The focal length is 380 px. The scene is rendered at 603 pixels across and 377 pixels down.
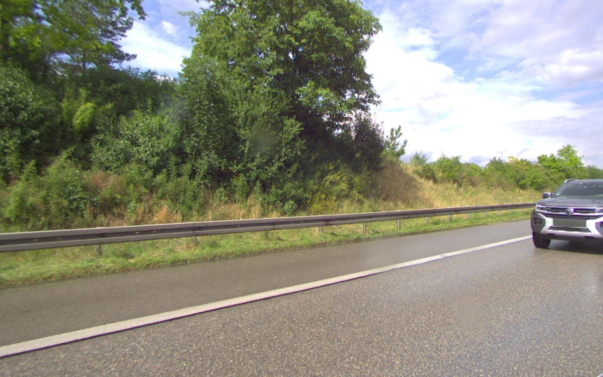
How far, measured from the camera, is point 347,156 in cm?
2113

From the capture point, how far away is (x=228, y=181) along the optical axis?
1437 centimetres

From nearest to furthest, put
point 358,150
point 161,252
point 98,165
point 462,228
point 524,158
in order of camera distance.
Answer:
1. point 161,252
2. point 98,165
3. point 462,228
4. point 358,150
5. point 524,158

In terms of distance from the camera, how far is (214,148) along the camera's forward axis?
13.8 meters

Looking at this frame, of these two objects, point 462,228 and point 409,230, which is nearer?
point 409,230

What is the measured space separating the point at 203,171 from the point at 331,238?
219 inches

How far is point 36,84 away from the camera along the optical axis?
11.9m

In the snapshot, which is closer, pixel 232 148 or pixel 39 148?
pixel 39 148

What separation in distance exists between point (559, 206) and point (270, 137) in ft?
30.5

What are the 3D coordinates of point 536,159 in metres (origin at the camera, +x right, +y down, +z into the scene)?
(32.54, -3.85, 52.24)

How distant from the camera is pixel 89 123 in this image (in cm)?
1217

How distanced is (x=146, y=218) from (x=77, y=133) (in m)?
3.80

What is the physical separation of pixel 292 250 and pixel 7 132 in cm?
766

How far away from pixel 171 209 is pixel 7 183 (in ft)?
13.6

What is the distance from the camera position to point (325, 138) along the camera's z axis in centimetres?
2089

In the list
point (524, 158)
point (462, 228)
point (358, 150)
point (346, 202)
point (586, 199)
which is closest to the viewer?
point (586, 199)

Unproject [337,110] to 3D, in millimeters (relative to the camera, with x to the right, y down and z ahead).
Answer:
(1609, -3287, 16651)

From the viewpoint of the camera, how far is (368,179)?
2033 centimetres

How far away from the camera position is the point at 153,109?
15.5 meters

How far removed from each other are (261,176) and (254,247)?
18.3ft

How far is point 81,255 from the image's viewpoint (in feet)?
23.9

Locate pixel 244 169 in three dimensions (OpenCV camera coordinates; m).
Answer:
(-2.17, -0.68, 14.51)

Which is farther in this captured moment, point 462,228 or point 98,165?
point 462,228
